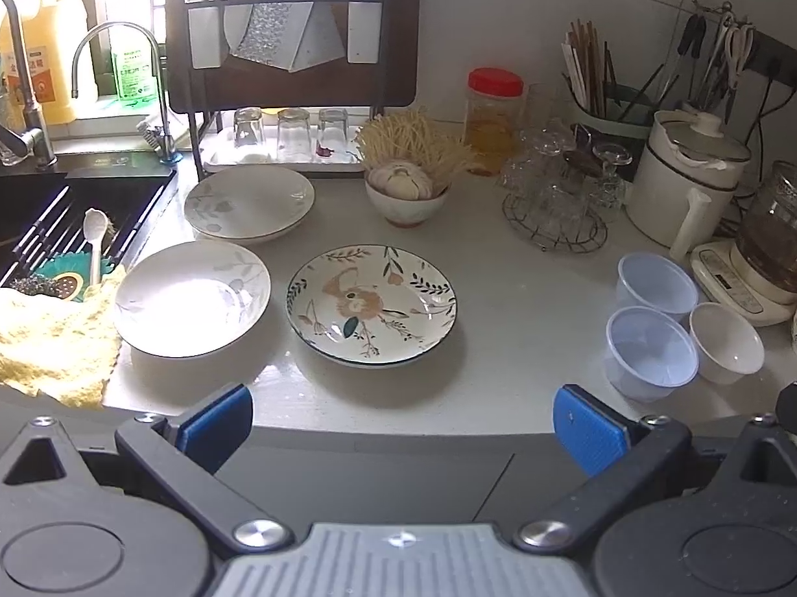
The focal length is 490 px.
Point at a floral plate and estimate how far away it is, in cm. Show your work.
Pixel: (360, 304)
Edge pixels: (286, 306), (456, 306)
Apparent size = 456 - 286 = 170 px
Real size ≈ 18.1 cm
Depth = focal length * real size / apparent size = 490 * 18.1 / 170 = 52.2 cm
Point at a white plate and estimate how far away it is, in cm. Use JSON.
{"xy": [187, 301], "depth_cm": 52.6}
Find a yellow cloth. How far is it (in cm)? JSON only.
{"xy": [39, 345], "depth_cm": 43.5}
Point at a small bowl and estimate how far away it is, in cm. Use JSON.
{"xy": [731, 351], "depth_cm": 53.1}
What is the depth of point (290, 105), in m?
0.72
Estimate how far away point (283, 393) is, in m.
0.45
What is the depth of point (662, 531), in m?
0.06
